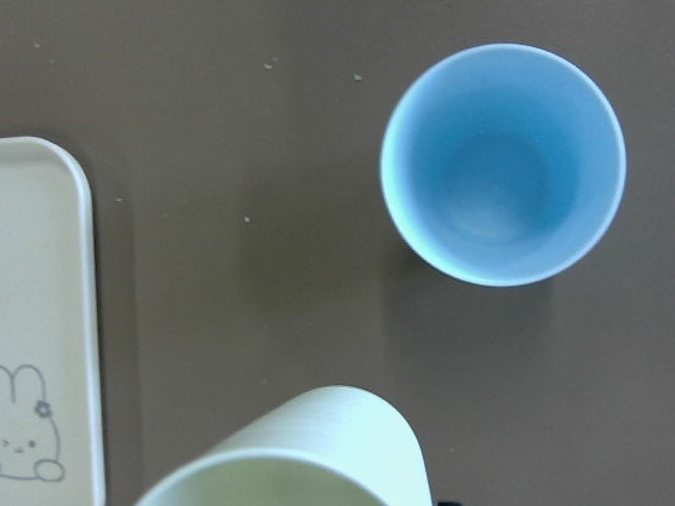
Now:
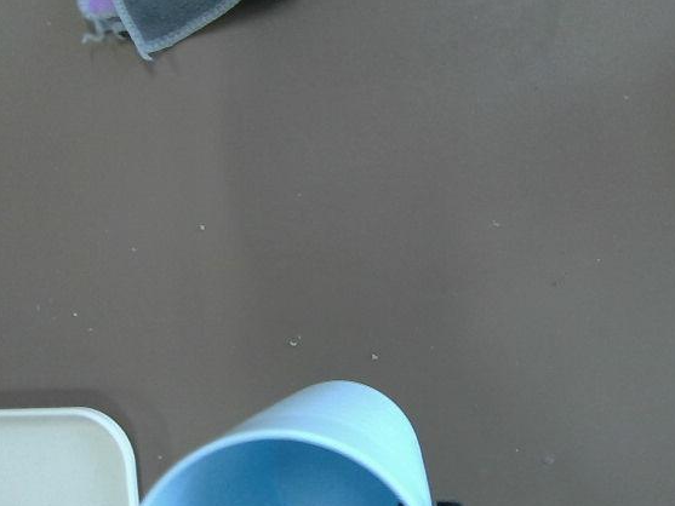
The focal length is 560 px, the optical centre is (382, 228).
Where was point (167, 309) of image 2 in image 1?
[134, 32]
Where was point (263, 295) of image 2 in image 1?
[238, 12]
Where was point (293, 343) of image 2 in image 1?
[269, 64]
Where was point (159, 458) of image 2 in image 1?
[117, 198]
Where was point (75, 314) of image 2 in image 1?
[37, 42]
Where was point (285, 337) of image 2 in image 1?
[260, 58]
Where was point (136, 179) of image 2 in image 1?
out of view
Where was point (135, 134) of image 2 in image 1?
out of view
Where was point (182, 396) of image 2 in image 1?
[145, 128]
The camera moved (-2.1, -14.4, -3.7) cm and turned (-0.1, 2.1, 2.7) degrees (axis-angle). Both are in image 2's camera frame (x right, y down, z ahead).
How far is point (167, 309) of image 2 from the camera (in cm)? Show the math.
Match in image 1: (134, 32)
Lens distortion: small
Without the rotation = (134, 32) rotated by (0.1, -2.1, -2.7) degrees = (100, 40)
Disparity in y = 40 - 309 = -269 px
Pixels from centre = 40 - 228 = -188 px
Depth = (focal length · move down - pixels from centre · move ahead) / disparity = (560 · (-14.4) - (-188) · (-3.7)) / (-269) = (-8064 - 695.6) / (-269) = -8759.6 / (-269) = 32.6 cm
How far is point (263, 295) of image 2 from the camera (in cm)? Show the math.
Match in image 1: (238, 12)
Lens distortion: small
Without the rotation = (238, 12) rotated by (0.1, -2.1, -2.7) degrees = (206, 16)
Disparity in y = 16 - 295 = -279 px
Pixels from centre = 16 - 228 = -212 px
Depth = (focal length · move down - pixels from centre · move ahead) / disparity = (560 · (-14.4) - (-212) · (-3.7)) / (-279) = (-8064 - 784.4) / (-279) = -8848.4 / (-279) = 31.7 cm
